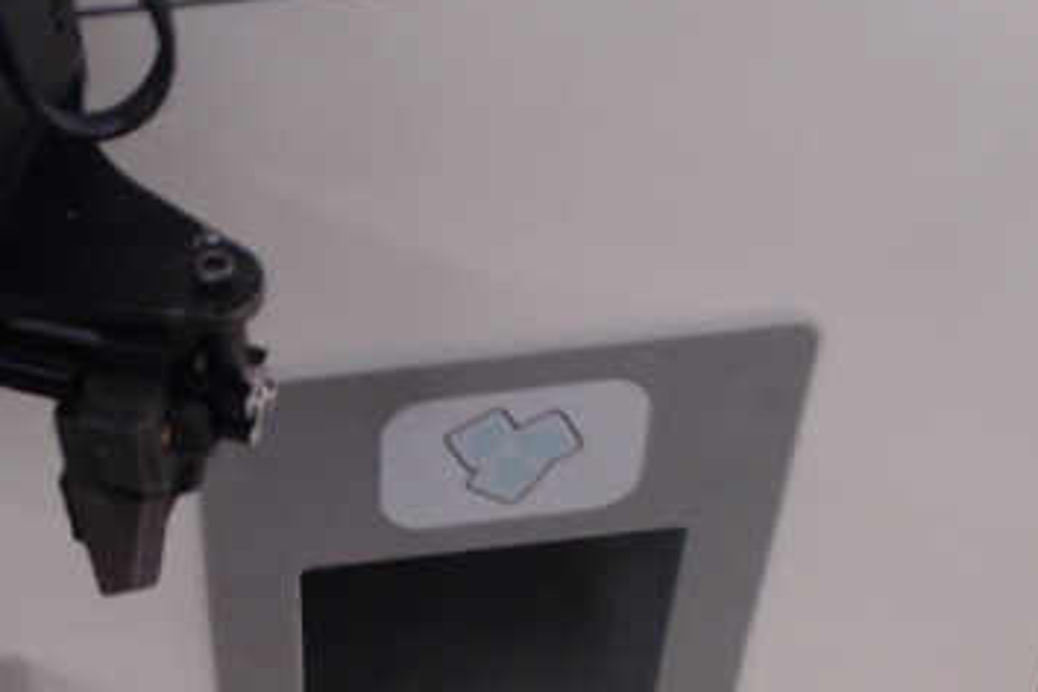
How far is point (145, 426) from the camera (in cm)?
23.9
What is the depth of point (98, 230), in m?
0.238
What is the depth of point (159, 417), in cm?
24.2
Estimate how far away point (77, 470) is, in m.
0.252
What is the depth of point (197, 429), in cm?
25.1
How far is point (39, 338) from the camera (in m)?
0.252
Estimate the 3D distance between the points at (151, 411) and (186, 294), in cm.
1.8
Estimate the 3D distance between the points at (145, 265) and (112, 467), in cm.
3.0
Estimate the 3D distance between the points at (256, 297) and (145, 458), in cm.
2.9
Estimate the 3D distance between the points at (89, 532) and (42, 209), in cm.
5.1
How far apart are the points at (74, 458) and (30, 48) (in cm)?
5.5
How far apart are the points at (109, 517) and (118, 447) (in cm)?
2.0
